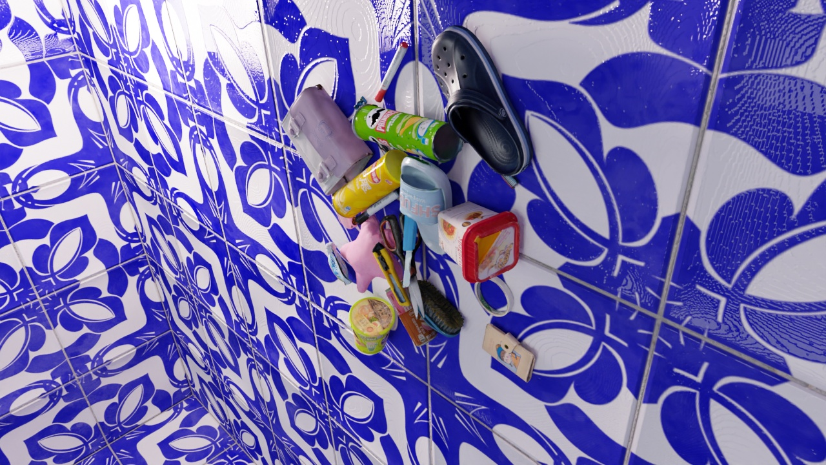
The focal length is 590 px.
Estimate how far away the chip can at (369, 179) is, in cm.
121.5
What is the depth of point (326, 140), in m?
1.23
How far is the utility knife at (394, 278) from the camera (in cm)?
126.4
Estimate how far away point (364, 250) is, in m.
1.28
